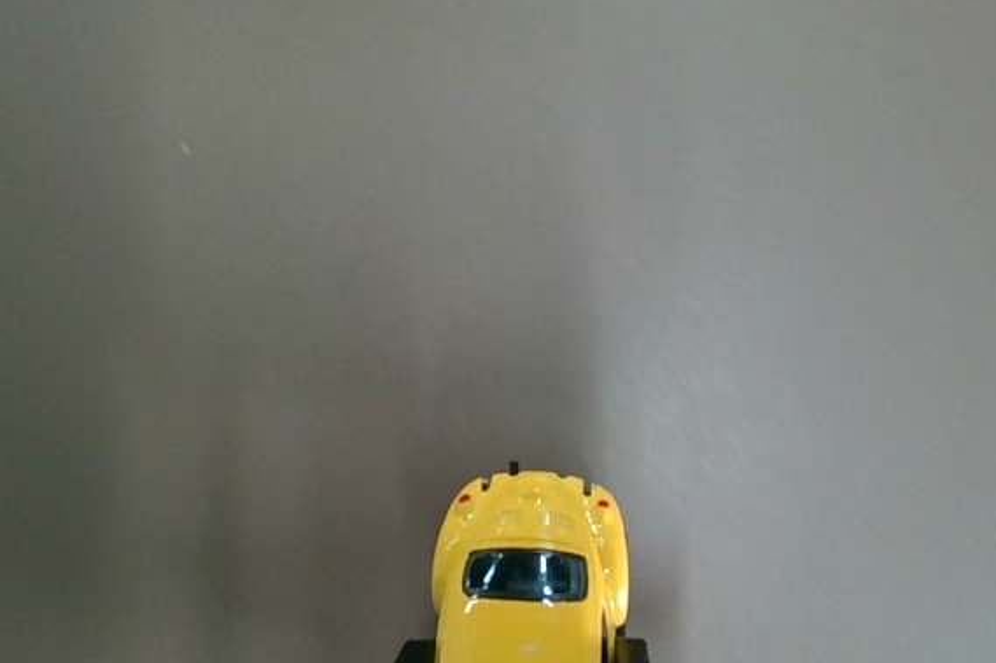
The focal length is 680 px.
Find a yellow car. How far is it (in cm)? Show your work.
Location: (531, 574)
Edge pixels: (437, 646), (614, 653)
Size in the image = √((614 − 437)² + (653 − 646)²) = 177 px
Real size ≈ 3.7 cm
Distance = focal length × real size ÷ size in the image = 680 × 3.7 ÷ 177 = 14.2 cm
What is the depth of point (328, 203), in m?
0.188
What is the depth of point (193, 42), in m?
0.189
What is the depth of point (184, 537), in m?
0.186
